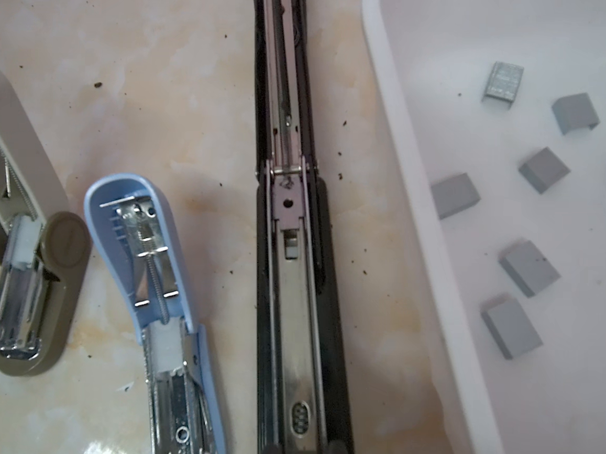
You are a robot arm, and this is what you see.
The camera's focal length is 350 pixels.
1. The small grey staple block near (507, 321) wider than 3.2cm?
Nope.
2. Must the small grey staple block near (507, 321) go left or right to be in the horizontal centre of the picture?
Left.
